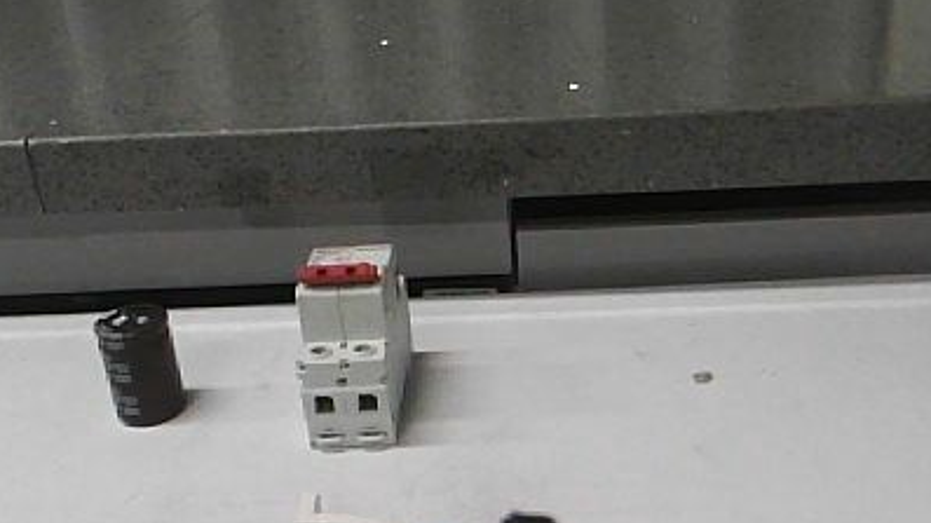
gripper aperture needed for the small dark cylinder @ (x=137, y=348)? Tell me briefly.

A grasp on the small dark cylinder @ (x=137, y=348) requires a jaw opening of about 1.1 in.

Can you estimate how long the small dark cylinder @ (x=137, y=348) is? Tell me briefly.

From one end to the other, the small dark cylinder @ (x=137, y=348) is roughly 2.1 in.

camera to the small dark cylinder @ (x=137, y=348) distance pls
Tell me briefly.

The distance between the lens and the small dark cylinder @ (x=137, y=348) is 18.9 in.

